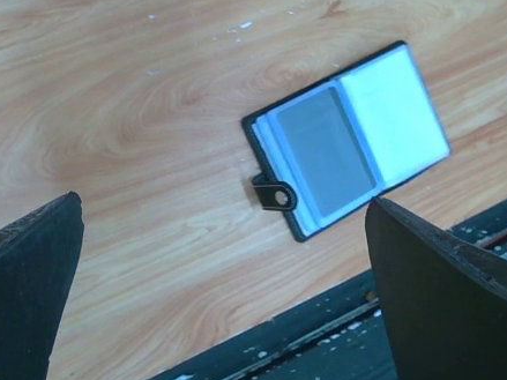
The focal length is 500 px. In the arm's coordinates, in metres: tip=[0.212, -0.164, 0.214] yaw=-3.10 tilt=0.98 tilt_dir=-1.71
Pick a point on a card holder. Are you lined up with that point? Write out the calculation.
Card holder: at (347, 138)
Spot straight below the gripper: (145, 191)
Offset right in the image ≈ 0.150 m
Offset up in the image ≈ 0.041 m
Image right, in the arm's axes = (cos(yaw), sin(yaw)) = (cos(-3.10), sin(-3.10)) = (-0.999, -0.042)
Image up, in the arm's axes = (-sin(yaw), cos(yaw)) = (0.042, -0.999)
Move = offset right × image right + offset up × image up = 0.150 × (-0.999, -0.042) + 0.041 × (0.042, -0.999) = (-0.148, -0.047) m
New position = tip + move = (0.212, -0.164) + (-0.148, -0.047) = (0.064, -0.211) m
Length of the move = √((-0.148)² + (-0.047)²) = 0.155 m
Lined up (within 0.02 m)? 0.155 ≥ 0.02, so no
